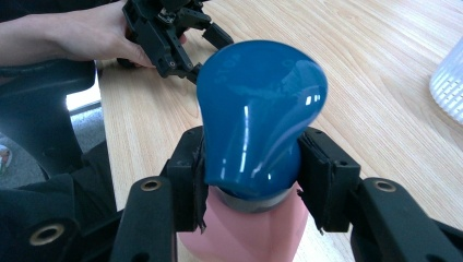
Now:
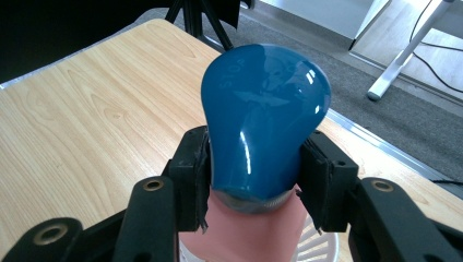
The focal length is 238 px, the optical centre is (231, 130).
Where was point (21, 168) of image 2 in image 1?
[281, 32]
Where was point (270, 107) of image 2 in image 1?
moved
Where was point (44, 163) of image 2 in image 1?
[297, 32]
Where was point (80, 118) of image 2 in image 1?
[318, 13]
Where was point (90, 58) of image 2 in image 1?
out of view
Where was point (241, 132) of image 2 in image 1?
moved
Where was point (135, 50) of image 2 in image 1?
out of view
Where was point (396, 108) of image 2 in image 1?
out of view
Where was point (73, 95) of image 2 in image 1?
[309, 0]
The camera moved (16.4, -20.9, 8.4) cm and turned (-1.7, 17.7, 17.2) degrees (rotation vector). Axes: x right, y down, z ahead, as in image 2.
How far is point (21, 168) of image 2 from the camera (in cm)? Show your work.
Same point in image 1: (281, 32)
Lens distortion: small
With the camera's turn undone = (281, 32) rotated by (1.7, -17.7, -17.2) degrees = (175, 24)
Shift in x = 175 - 21 = 154 px
Pixels from centre = 175 - 231 = -56 px
Depth = (focal length * move right - pixels from centre * move ahead) / shift = (238 * 16.4 - (-56) * 8.4) / 154 = (3903.2 - (-470.4)) / 154 = 4373.6 / 154 = 28.4 cm
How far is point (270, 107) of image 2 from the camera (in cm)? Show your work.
Same point in image 1: it moved, so can't triangulate
Estimated depth ~ 7.3 cm
